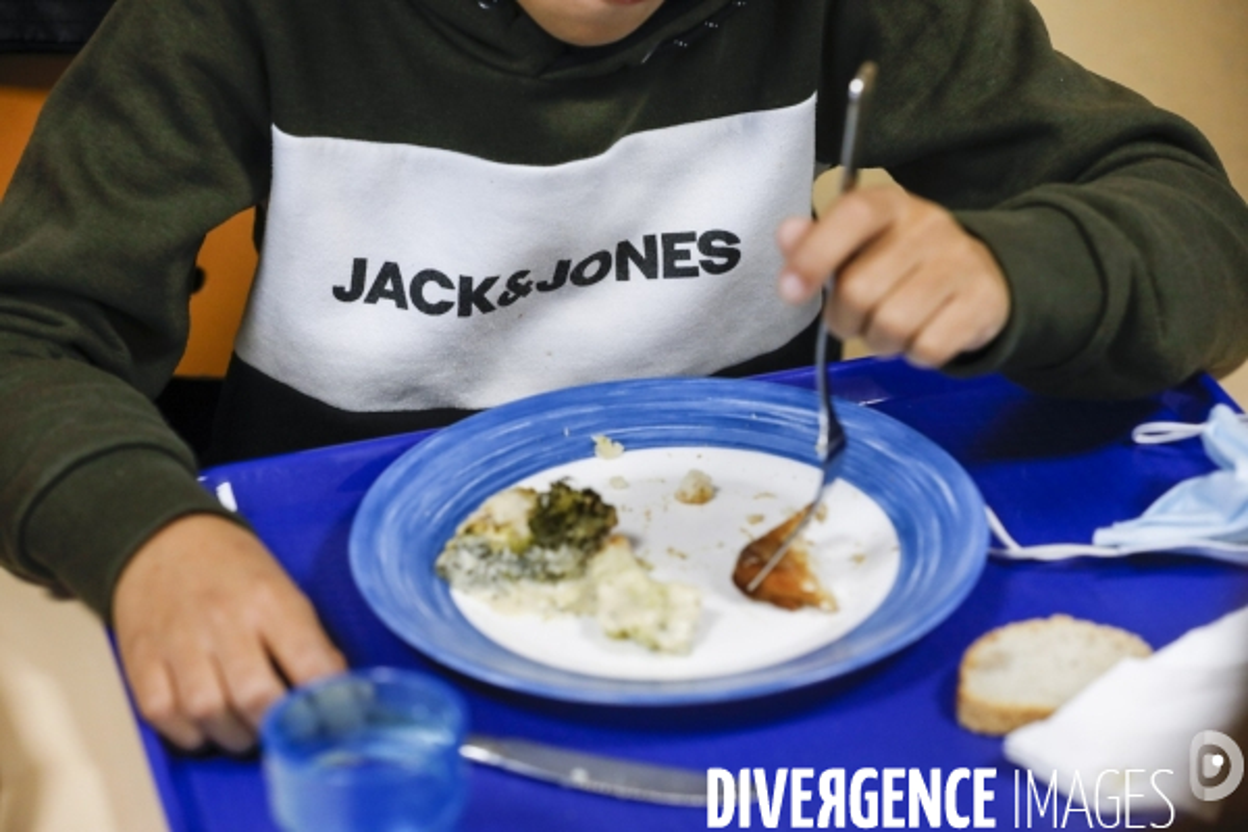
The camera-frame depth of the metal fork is 75.4 cm.
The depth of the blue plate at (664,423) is 84.3 cm.
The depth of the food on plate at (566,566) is 73.6 cm.
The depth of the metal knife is 66.2 cm.
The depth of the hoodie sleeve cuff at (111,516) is 73.5 cm.
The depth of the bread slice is 69.0 cm.
